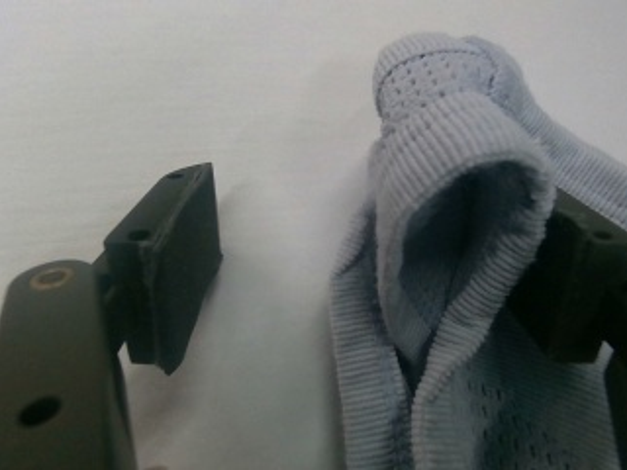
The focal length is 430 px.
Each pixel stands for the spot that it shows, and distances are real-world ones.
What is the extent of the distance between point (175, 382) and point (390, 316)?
5.0cm

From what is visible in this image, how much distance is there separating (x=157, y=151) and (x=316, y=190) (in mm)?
44

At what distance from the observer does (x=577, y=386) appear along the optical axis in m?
0.093

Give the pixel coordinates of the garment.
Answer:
(461, 155)

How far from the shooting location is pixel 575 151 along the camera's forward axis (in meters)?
0.121

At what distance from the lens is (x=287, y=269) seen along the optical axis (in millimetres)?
107

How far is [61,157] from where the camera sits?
4.35 inches

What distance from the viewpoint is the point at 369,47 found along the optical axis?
138mm

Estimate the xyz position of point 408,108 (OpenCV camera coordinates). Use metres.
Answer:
(0.018, -0.024, 0.080)

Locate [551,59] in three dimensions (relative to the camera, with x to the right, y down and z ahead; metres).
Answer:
(0.084, -0.062, 0.148)

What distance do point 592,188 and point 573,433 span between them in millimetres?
67

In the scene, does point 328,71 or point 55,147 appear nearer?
point 55,147

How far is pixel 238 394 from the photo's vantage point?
0.095 meters

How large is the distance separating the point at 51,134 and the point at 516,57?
0.148m

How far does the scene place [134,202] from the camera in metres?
0.108

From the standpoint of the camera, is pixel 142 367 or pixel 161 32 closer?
pixel 142 367

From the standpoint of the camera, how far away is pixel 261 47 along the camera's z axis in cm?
13.2

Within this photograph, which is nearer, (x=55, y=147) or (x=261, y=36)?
(x=55, y=147)
